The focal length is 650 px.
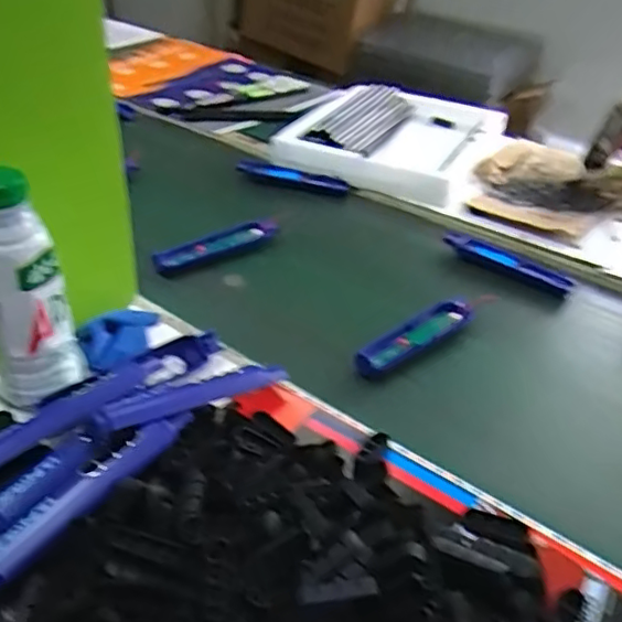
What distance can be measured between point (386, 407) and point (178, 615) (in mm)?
311

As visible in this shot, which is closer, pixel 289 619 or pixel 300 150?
pixel 289 619

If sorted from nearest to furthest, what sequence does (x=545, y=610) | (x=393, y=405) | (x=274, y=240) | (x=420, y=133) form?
(x=545, y=610)
(x=393, y=405)
(x=274, y=240)
(x=420, y=133)

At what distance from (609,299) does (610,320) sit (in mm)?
36

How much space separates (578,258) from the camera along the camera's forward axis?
850 mm

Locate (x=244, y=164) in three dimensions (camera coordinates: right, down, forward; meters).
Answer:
(-0.103, -0.226, 1.003)

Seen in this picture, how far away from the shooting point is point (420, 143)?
3.706 feet

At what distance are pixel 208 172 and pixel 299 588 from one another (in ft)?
2.443

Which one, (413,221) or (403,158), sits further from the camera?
(403,158)

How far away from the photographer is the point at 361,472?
0.495m

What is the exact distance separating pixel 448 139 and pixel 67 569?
973 millimetres

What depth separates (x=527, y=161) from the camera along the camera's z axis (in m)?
1.122

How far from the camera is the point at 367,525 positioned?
1.424 feet

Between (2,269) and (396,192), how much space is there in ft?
2.003

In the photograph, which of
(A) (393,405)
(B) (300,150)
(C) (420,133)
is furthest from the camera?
(C) (420,133)

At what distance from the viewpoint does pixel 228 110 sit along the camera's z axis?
4.181 ft

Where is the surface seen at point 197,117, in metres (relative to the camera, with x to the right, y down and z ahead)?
(-0.216, -0.371, 1.239)

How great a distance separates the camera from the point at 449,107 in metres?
1.276

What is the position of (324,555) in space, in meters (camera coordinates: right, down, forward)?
(0.008, 0.148, 0.393)

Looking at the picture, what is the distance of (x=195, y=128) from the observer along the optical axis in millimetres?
1198

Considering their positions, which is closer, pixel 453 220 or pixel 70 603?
pixel 70 603

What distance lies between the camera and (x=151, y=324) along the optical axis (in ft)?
2.162

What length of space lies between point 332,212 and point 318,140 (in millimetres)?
179
